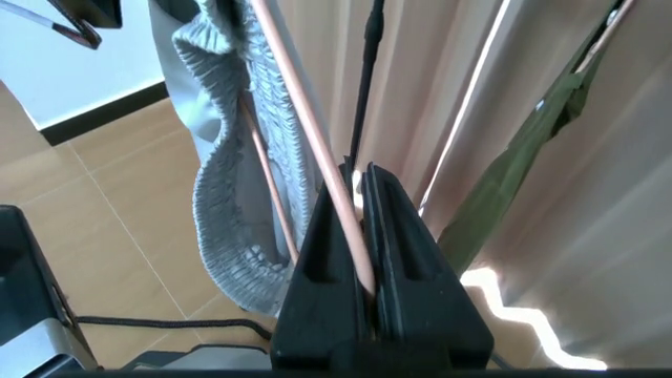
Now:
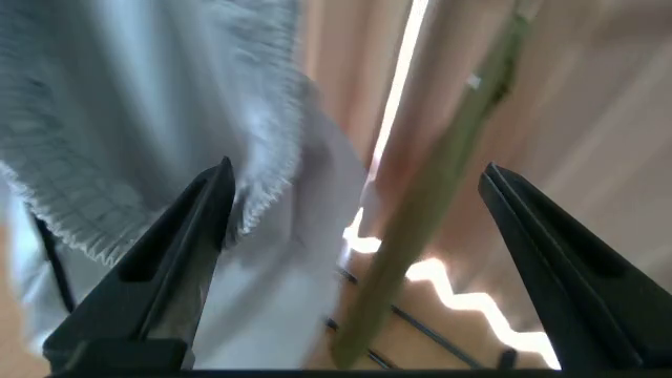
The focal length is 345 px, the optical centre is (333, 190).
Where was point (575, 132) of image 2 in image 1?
[650, 158]
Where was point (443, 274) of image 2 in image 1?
[494, 283]
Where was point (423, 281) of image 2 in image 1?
[474, 288]
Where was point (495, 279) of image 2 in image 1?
[549, 297]
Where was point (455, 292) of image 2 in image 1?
[505, 304]
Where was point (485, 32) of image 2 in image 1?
[560, 53]
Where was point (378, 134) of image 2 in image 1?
[443, 142]
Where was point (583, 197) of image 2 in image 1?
[653, 225]
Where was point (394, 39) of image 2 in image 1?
[468, 54]
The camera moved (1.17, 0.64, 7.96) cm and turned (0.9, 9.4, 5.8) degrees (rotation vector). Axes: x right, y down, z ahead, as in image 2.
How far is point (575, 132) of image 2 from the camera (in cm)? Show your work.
Match in image 1: (650, 158)
Lens distortion: small
Corrected for the turn = (650, 158) rotated by (-0.9, -9.4, -5.8) degrees = (554, 142)
Parallax in x = 554 - 575 = -21 px
Pixels from centre = 554 - 333 = 221 px
Depth = (focal length × move right - pixels from centre × move ahead) / parallax = (345 × 1.17 - 221 × 7.96) / (-21) = (403.65 - 1759.16) / (-21) = -1355.51 / (-21) = 64.5 cm
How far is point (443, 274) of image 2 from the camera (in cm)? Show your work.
Match in image 1: (494, 283)
Lens distortion: small
Corrected for the turn = (494, 283) rotated by (-0.9, -9.4, -5.8) degrees = (438, 270)
Parallax in x = 438 - 443 = -5 px, too small to triangulate
Depth by eye ≈ 114.7 cm
